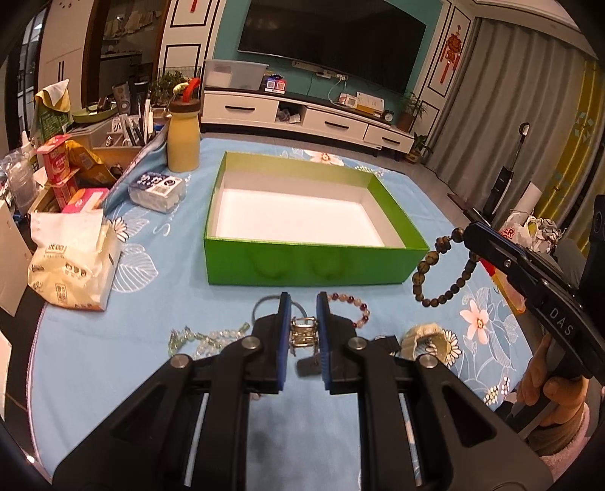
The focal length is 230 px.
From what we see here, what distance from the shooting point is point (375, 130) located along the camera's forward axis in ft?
6.41

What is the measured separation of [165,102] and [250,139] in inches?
32.61

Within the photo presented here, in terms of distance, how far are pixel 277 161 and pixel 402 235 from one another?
234 millimetres

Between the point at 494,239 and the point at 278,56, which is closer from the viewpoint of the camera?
the point at 494,239

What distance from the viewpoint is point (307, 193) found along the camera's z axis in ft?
1.40

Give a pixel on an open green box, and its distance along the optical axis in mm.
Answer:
(303, 261), 244 mm

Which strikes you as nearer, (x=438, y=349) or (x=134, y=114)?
(x=438, y=349)

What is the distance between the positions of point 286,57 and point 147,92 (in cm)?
174.7

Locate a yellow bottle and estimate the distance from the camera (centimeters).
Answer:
(184, 132), 35.7 centimeters

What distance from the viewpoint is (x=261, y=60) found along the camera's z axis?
1563 mm

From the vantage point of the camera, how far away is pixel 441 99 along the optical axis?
2.04 m

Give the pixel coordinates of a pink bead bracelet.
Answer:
(354, 302)

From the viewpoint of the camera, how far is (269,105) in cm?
161.2

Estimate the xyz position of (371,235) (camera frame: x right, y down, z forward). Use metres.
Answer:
(0.119, -0.007, 0.393)

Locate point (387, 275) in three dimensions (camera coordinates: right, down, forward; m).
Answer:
(0.116, 0.049, 0.299)

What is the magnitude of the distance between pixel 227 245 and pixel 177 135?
293 mm

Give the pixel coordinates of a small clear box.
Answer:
(157,191)

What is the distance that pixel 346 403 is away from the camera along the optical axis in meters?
0.18

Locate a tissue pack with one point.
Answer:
(72,261)

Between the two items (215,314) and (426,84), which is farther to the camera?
(426,84)

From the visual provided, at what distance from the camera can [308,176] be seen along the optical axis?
0.40 metres

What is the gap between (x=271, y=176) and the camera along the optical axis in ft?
1.28

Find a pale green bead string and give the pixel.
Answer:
(204, 338)
